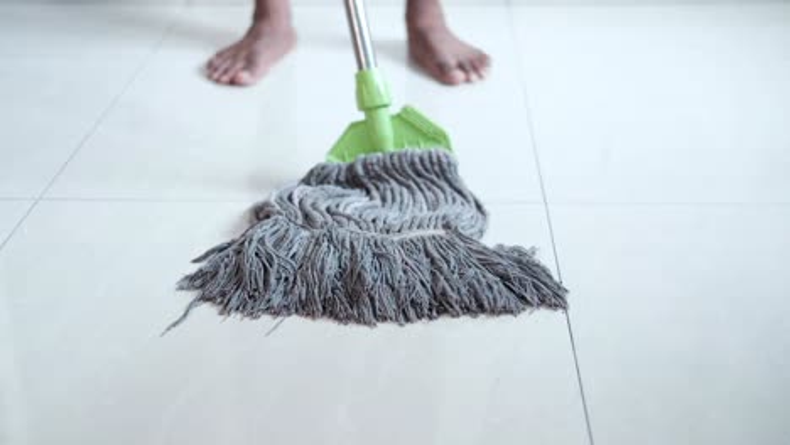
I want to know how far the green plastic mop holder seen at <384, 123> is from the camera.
1627 millimeters.
